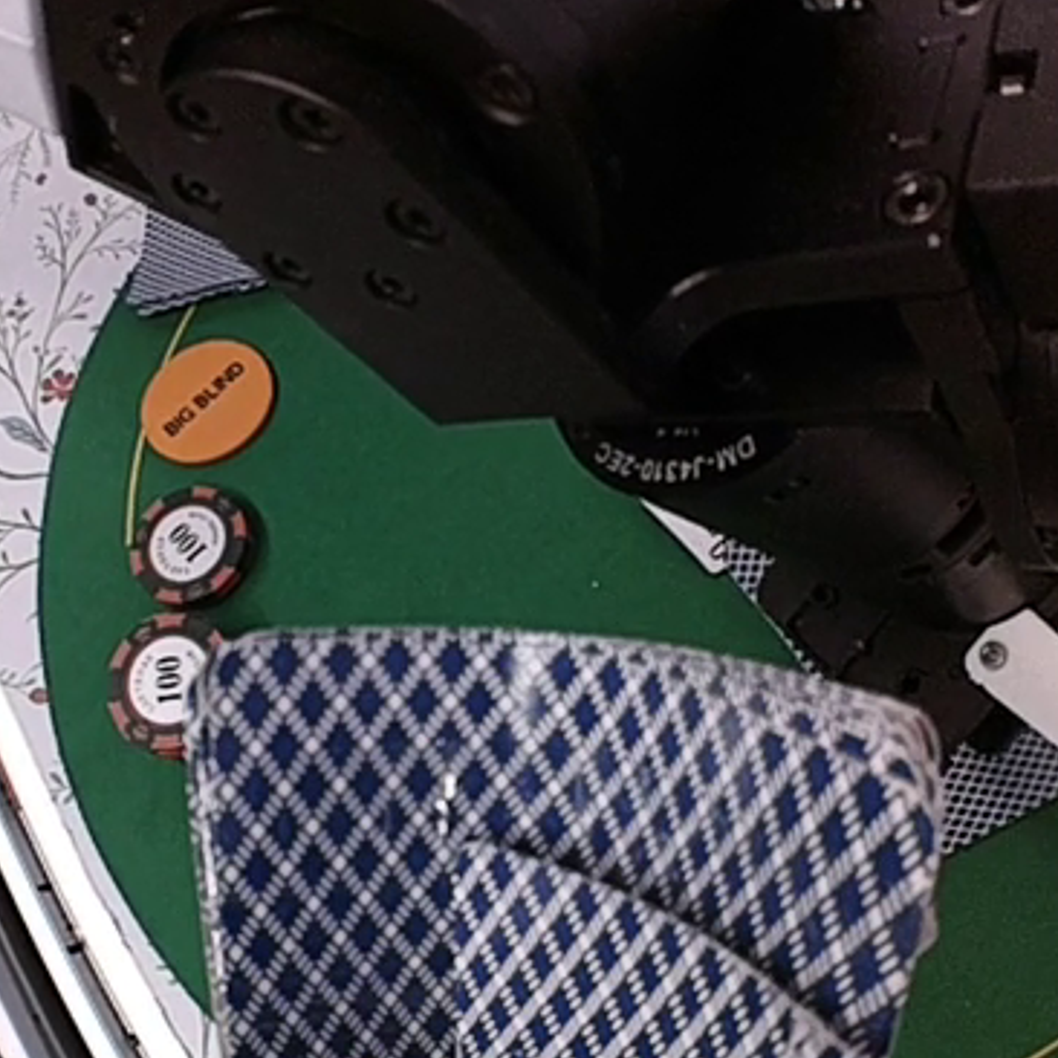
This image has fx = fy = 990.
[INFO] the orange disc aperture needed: 5 centimetres
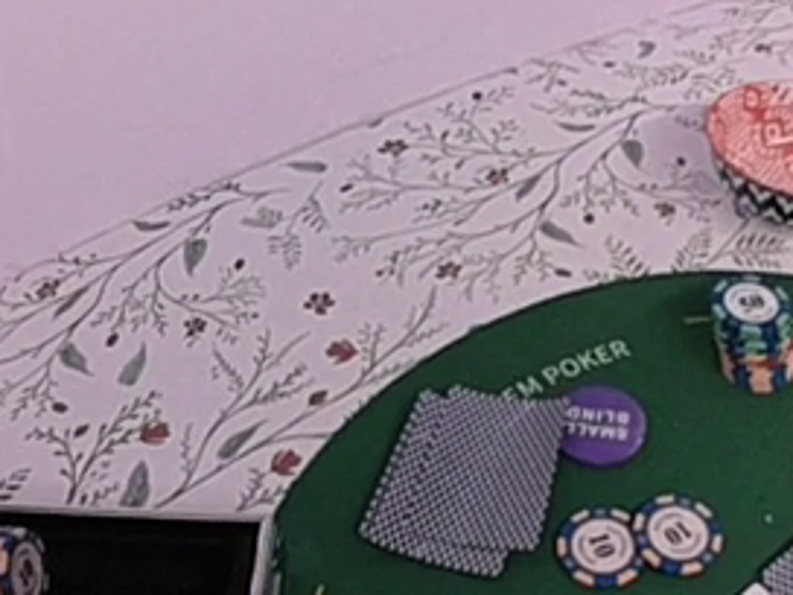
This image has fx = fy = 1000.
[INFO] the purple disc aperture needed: 4 centimetres
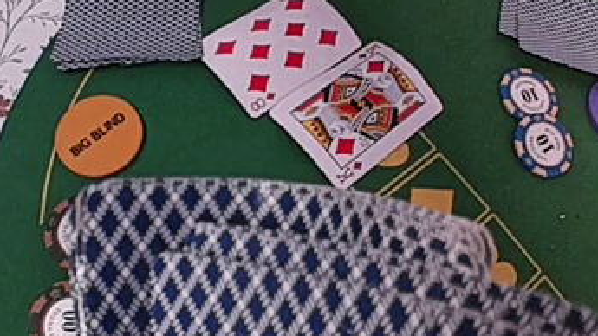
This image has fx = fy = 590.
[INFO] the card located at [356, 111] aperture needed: 6 centimetres
